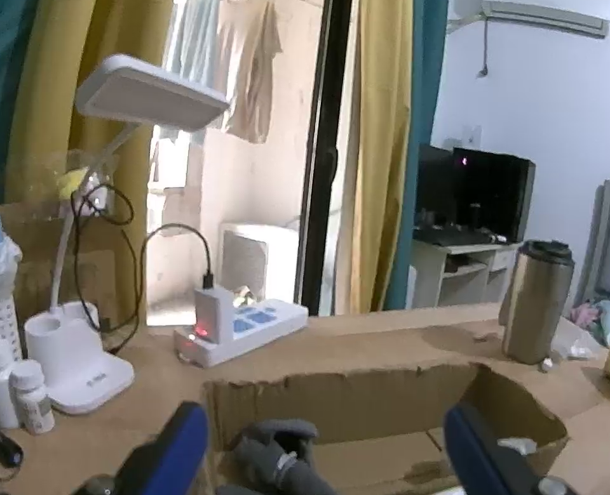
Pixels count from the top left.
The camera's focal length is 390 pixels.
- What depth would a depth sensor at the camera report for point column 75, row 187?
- Estimated at 15.8 inches.
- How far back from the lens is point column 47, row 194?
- About 15.5 inches from the camera.
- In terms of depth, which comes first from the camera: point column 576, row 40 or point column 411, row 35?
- I'd say point column 411, row 35.
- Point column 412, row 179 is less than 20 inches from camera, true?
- no
